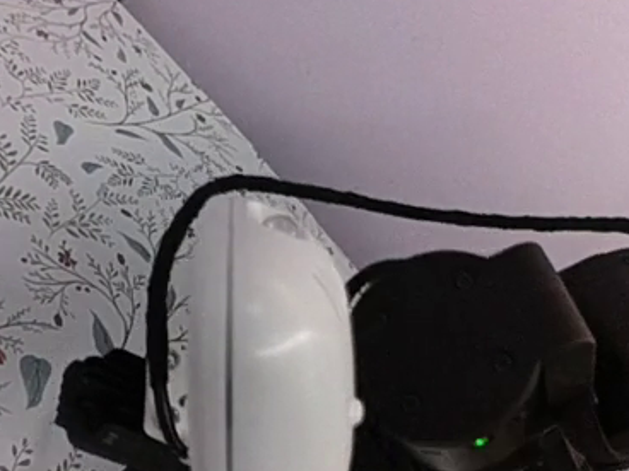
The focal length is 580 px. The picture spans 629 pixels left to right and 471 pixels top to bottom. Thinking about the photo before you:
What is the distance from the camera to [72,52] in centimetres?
52.1

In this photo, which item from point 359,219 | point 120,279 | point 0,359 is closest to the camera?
point 0,359

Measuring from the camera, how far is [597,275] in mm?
222

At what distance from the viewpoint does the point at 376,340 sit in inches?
6.41

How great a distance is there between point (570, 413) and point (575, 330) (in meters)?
0.050

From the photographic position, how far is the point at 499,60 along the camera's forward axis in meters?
0.646

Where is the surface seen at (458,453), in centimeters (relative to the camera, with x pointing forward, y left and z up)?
(14.8, -4.0, -5.8)

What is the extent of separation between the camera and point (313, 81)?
2.342 feet

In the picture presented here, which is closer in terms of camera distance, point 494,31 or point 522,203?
point 494,31

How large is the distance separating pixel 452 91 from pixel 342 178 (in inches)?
6.92

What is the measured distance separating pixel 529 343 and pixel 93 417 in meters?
0.131

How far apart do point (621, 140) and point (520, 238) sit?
0.175 m

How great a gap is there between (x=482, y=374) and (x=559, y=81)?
0.584m

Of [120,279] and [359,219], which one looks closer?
[120,279]

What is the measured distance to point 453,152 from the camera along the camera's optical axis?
691mm

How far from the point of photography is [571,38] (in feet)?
2.016

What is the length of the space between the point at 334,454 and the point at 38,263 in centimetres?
32.5

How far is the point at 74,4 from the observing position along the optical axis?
58.7cm

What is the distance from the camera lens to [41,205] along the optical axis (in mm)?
366

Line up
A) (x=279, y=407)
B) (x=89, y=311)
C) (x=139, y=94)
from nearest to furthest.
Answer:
1. (x=279, y=407)
2. (x=89, y=311)
3. (x=139, y=94)

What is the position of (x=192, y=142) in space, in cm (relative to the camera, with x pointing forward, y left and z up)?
(58.4, 12.4, 9.6)

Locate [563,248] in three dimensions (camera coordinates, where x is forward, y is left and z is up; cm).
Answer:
(68.1, -30.8, -1.1)

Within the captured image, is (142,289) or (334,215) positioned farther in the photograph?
(334,215)
